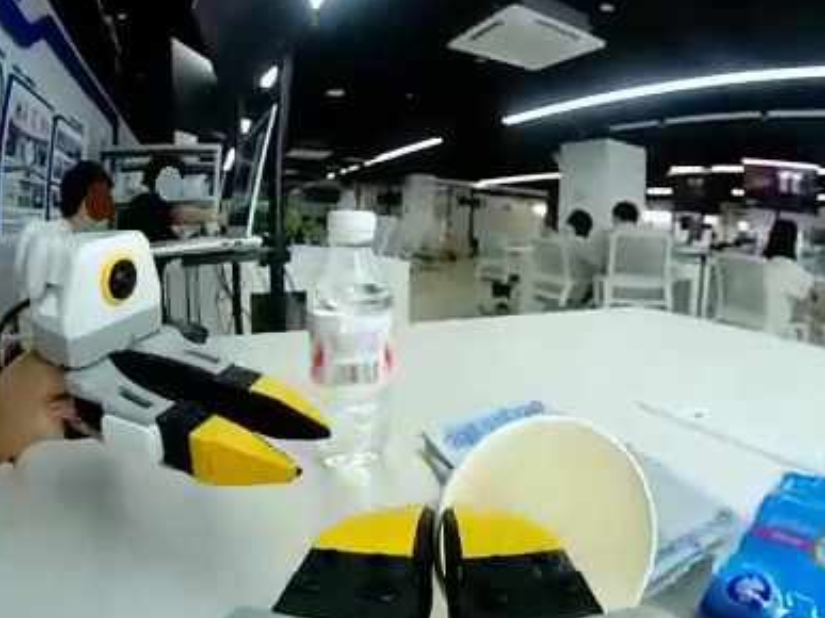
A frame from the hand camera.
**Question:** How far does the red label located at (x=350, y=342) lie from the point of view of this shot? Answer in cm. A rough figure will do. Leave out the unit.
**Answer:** 28

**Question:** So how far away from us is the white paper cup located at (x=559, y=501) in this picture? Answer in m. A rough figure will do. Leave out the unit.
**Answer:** 0.13

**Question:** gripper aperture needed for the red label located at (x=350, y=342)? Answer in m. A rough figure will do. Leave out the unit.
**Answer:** 0.05

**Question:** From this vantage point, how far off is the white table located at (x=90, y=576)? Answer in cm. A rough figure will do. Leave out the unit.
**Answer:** 15

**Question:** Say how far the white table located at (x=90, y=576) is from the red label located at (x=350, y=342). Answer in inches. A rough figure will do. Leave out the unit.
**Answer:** 8

